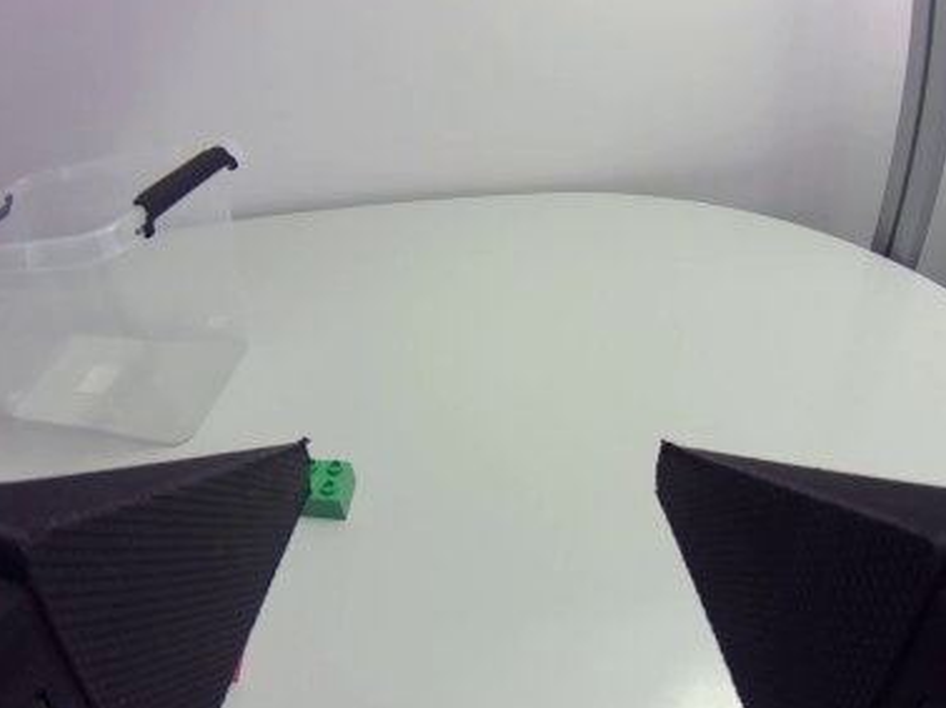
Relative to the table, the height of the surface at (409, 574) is 0 mm.
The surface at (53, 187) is 162 mm above the table.
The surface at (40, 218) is 134 mm above the table.
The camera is 272 mm above the table.
